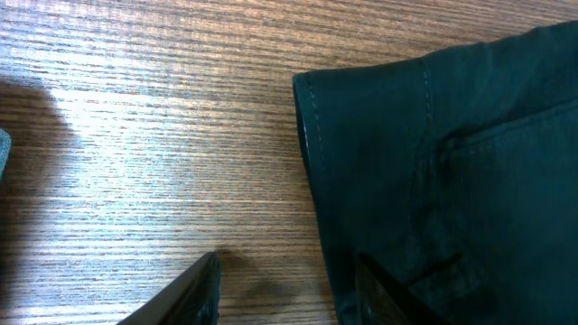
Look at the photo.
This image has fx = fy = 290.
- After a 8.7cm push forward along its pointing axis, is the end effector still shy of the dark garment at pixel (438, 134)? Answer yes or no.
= no
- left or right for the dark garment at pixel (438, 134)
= right
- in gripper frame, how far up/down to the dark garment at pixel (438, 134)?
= up by 3.3cm
